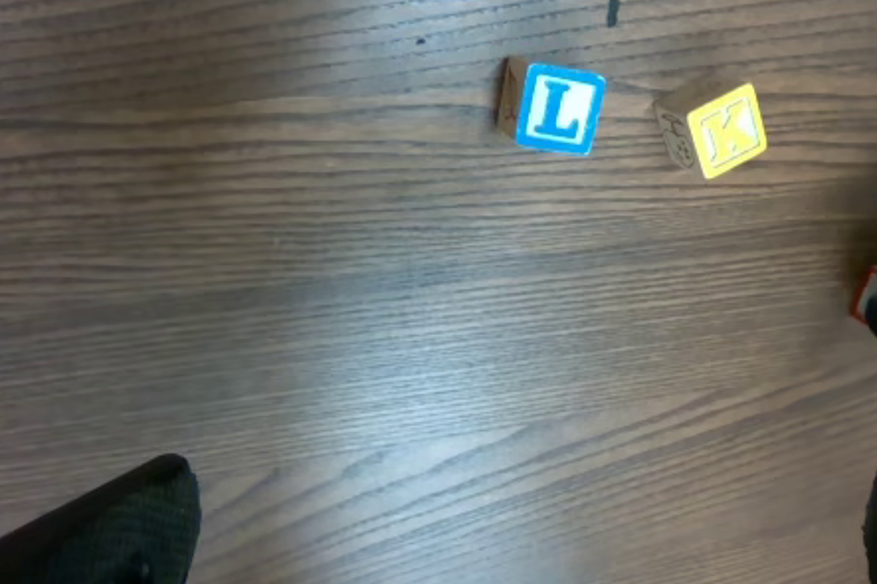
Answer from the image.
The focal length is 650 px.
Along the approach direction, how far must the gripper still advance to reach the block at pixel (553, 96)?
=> About 165 millimeters, forward only.
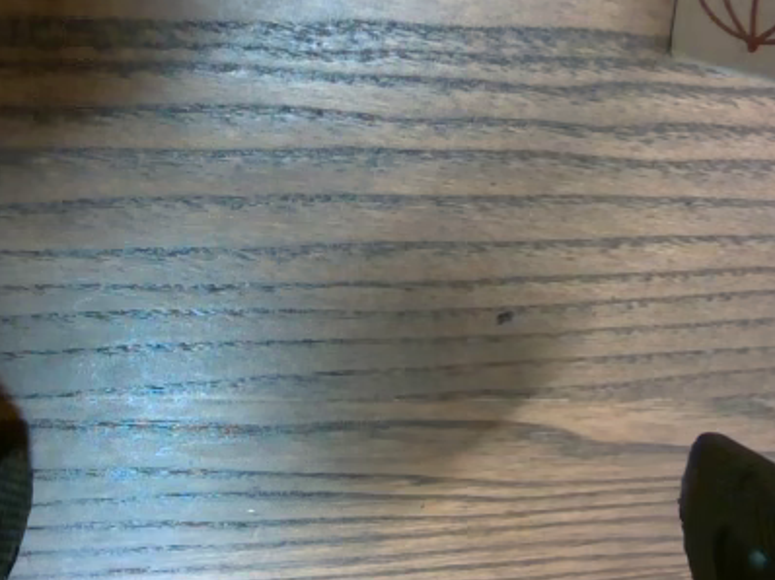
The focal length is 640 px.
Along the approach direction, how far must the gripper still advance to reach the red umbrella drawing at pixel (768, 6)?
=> About 16 millimeters, forward only.
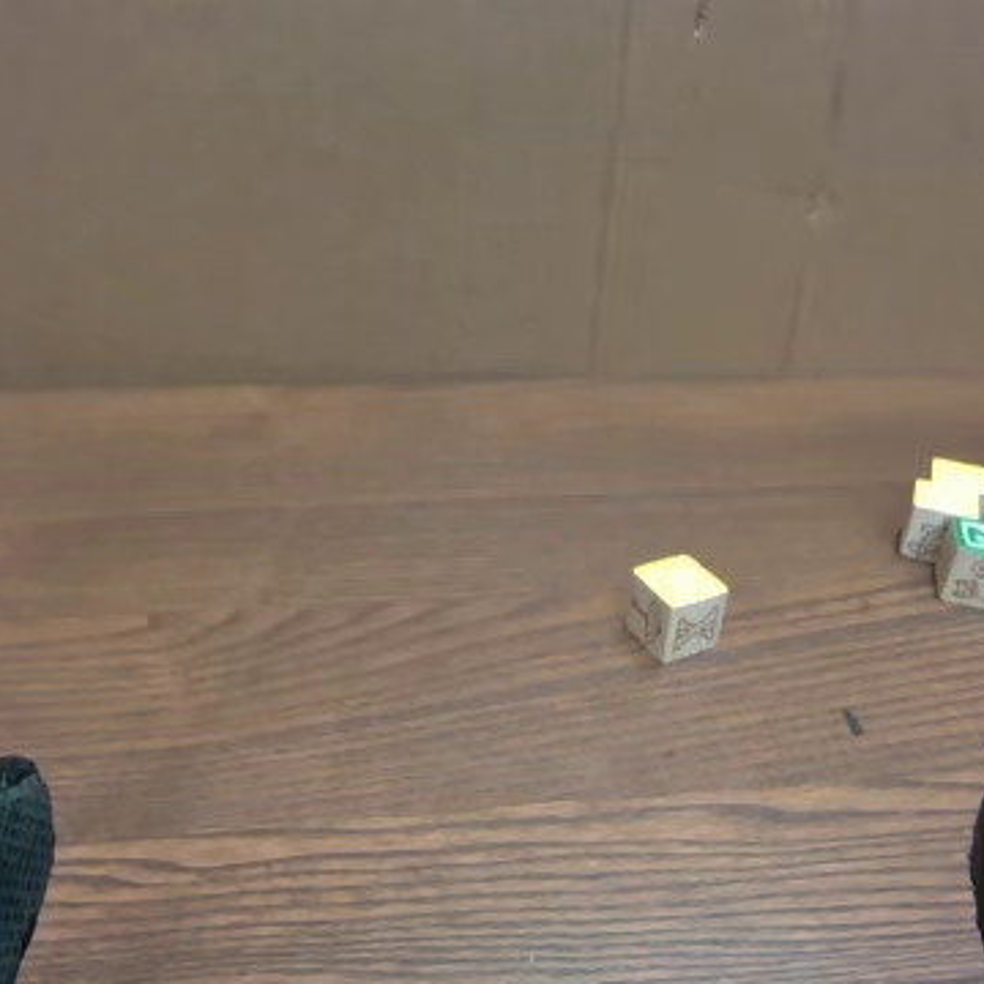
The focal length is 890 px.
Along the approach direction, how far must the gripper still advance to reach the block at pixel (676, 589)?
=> About 238 millimeters, forward only.
